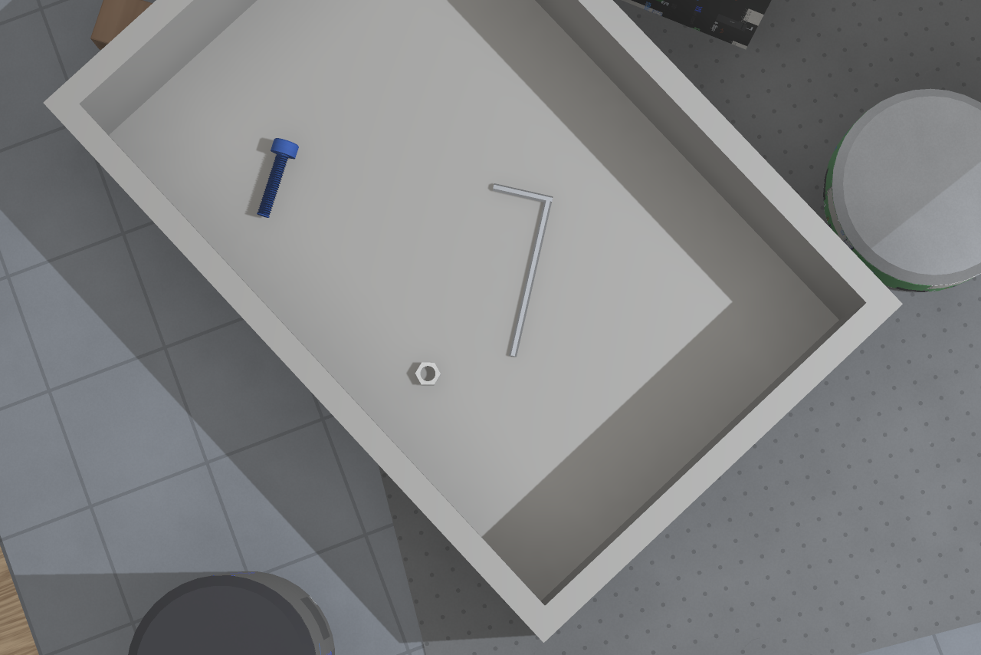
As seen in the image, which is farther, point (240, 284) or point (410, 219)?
point (410, 219)

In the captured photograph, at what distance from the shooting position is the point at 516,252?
3.251 ft

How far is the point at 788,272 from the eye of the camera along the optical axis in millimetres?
990

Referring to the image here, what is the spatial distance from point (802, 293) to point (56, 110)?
0.330 m

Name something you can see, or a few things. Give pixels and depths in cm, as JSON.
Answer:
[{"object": "hex key", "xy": [533, 257], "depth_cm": 98.8}]

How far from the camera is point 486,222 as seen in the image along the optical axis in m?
0.992

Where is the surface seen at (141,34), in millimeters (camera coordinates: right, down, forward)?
(-143, -120, 927)

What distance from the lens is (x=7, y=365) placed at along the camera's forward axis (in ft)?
3.250

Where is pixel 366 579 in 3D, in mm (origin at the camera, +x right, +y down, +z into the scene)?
(-54, 110, 982)

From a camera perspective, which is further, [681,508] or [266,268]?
[266,268]

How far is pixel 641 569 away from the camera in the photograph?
98.1 cm

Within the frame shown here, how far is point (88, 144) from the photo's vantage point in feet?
3.027

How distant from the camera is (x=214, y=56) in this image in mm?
999

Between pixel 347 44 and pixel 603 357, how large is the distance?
0.587ft

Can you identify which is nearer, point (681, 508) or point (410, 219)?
point (681, 508)

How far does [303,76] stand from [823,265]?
0.807ft

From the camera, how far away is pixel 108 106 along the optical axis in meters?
0.959

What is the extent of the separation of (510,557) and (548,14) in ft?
0.789
